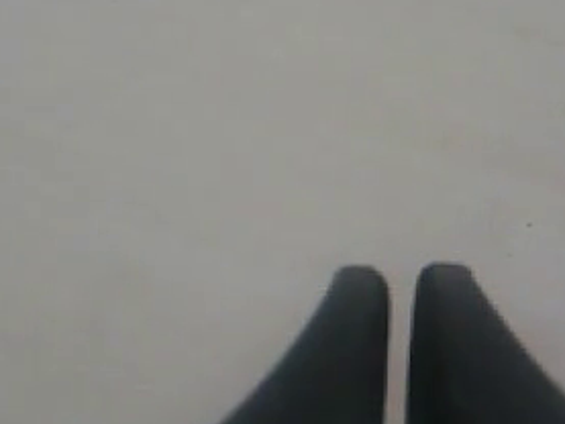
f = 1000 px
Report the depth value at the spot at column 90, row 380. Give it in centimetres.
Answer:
32.9 centimetres
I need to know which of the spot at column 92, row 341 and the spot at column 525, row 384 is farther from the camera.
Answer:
the spot at column 92, row 341
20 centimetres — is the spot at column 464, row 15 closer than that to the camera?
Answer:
no
